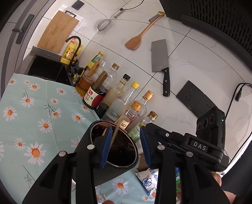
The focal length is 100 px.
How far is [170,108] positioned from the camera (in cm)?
36.5

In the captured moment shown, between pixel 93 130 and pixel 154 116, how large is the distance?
24.5cm

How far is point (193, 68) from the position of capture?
1.052 ft

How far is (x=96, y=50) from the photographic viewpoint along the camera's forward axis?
0.687 metres

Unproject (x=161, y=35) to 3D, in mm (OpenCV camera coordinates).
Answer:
(188, -378, 404)

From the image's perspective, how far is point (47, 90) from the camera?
33.8 centimetres

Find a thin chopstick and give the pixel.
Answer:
(113, 138)

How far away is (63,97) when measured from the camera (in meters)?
0.397

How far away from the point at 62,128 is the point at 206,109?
0.527 metres

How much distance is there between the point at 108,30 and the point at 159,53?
22.89 inches

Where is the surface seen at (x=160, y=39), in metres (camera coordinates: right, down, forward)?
(0.180, -0.350, 0.407)

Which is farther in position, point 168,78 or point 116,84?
point 116,84

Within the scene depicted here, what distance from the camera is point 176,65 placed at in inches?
14.25

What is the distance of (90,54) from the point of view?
731mm

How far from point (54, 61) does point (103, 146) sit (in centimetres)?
92.8

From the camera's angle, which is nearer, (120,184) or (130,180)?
(120,184)

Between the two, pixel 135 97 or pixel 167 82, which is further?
pixel 135 97

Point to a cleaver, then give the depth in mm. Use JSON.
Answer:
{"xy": [160, 62], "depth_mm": 389}

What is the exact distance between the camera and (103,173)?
12.3 cm

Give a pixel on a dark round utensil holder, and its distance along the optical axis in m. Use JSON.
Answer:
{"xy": [123, 150], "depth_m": 0.199}
